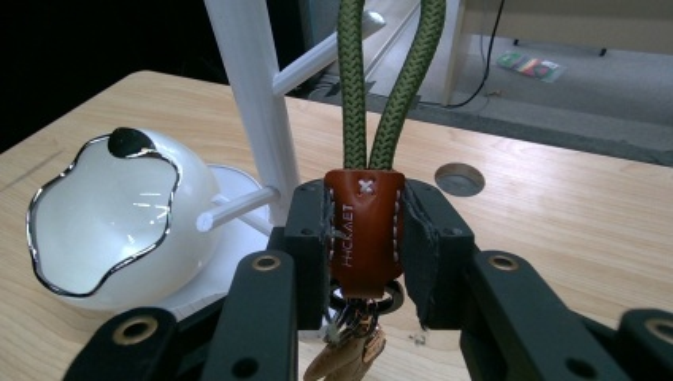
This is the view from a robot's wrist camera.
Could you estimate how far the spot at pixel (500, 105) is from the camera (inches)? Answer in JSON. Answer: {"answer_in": 55.1}
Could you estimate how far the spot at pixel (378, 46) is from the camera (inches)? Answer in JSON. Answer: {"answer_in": 74.8}
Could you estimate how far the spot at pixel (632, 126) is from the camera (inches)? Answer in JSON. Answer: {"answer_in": 49.0}
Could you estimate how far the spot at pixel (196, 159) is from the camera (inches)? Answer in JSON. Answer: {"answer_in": 10.2}
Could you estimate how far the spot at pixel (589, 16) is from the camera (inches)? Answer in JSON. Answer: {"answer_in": 43.8}
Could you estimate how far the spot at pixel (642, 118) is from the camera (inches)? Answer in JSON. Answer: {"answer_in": 49.8}
